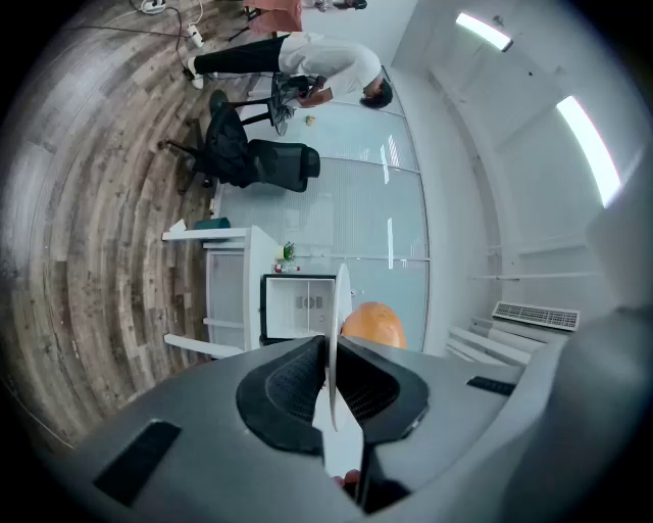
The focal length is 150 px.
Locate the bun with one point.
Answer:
[373,322]

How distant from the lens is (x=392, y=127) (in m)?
1.573

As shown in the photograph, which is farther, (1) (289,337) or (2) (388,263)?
(2) (388,263)

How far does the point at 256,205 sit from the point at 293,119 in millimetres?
1204

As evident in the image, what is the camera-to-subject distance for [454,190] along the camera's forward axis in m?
1.587

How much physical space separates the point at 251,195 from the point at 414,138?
217.5 centimetres

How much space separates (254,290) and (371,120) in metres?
2.348

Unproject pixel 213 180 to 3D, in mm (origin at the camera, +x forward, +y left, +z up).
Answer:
(1233, 1139, 804)

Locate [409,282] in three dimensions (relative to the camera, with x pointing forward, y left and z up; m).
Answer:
(1.488, -0.855, -0.229)

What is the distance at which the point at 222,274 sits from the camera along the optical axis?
1297 millimetres

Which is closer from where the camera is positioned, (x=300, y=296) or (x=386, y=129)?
(x=300, y=296)

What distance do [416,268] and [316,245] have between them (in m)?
1.073

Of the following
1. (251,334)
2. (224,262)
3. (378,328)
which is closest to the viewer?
(378,328)

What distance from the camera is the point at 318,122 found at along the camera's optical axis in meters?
1.472

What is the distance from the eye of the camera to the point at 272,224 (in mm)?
1380

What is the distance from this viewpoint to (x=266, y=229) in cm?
137.3

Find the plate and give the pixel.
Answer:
(337, 296)

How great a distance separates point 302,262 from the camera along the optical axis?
4.576ft

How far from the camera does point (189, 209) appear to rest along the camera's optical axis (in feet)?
3.236
